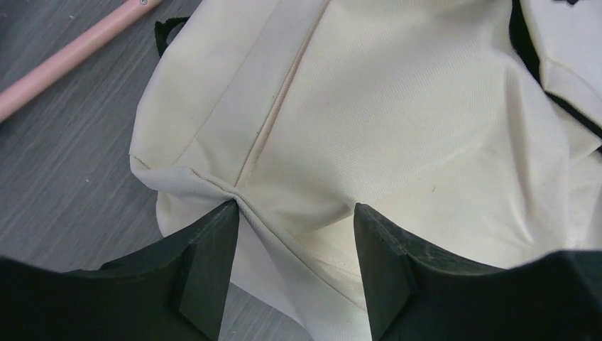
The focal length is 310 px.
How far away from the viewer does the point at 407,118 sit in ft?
0.496

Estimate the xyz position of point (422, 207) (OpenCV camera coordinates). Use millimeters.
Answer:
(72, 21, 181)

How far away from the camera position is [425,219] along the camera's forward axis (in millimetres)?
184

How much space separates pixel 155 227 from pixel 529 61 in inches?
11.30

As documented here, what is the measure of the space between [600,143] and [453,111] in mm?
114

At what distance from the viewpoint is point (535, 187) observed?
16.1cm

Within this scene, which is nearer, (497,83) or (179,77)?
(497,83)

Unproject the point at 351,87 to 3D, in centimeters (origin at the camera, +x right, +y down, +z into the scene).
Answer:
(2.5, -4.2, 15.4)

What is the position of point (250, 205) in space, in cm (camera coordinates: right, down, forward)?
(-2.5, 1.7, 14.9)

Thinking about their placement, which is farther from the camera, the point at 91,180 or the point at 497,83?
the point at 91,180

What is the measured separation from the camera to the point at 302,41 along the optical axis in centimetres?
16.1

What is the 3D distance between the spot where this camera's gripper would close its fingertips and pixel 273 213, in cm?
1.9

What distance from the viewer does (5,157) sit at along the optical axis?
0.241 meters

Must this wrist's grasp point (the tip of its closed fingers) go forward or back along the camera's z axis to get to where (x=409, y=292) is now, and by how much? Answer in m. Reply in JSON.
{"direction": "back", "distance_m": 0.074}

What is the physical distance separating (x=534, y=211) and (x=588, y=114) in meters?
0.070

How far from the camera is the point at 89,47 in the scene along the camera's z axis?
0.750 feet

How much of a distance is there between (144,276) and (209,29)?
0.540ft

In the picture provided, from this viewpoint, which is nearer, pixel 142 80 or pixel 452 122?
pixel 452 122

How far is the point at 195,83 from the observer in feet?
0.589

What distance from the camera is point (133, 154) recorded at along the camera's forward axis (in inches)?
6.47

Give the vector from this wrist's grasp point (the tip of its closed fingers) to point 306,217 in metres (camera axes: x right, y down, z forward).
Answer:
(0.006, 0.006, 0.015)

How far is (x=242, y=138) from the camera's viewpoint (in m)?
0.165

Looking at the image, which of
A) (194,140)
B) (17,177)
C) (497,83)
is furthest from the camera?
(17,177)

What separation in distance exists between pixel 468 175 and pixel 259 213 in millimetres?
119

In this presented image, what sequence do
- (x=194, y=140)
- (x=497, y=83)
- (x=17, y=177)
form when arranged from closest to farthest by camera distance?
(x=497, y=83) < (x=194, y=140) < (x=17, y=177)

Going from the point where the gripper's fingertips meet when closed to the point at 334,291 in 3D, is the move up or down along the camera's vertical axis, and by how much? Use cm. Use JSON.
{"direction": "down", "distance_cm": 4.5}

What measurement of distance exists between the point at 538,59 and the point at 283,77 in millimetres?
150
